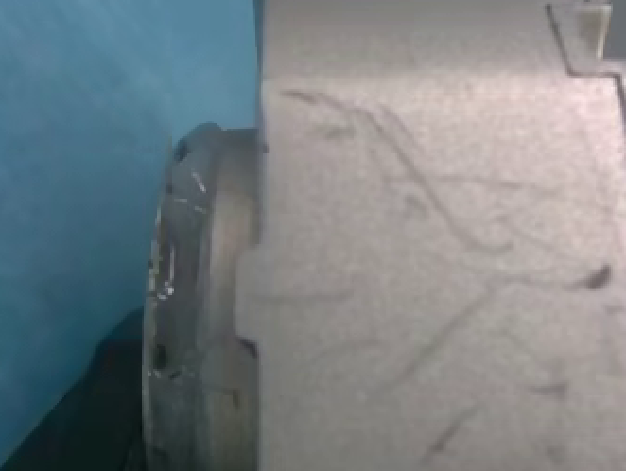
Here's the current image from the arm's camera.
camera depth of the motor housing located at (443, 341):
2 inches
the point at (398, 17) distance from viewpoint:
3 inches
the point at (316, 394) depth:
2 inches
